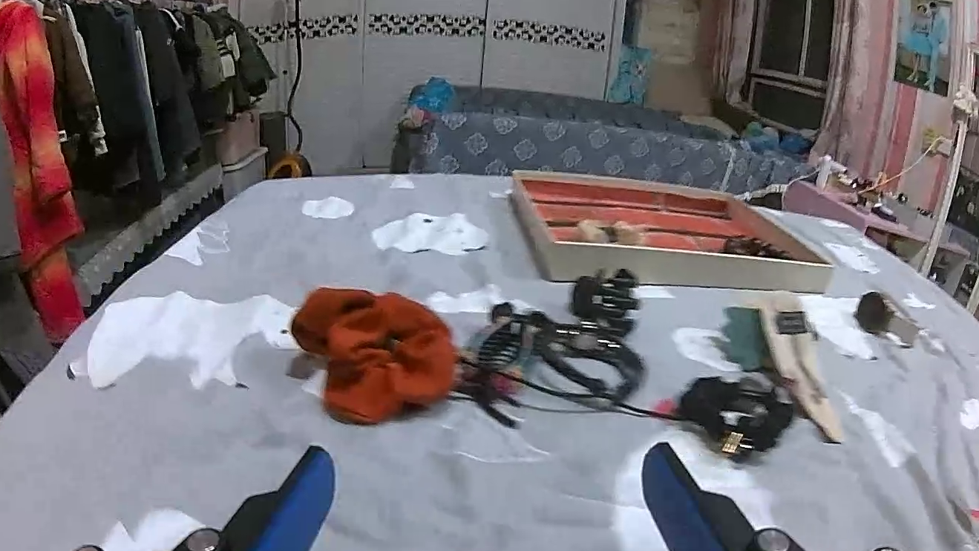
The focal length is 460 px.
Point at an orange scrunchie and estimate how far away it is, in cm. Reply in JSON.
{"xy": [392, 356], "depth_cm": 23.4}
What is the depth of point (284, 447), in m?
0.20
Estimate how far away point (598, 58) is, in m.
3.15
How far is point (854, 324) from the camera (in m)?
0.35
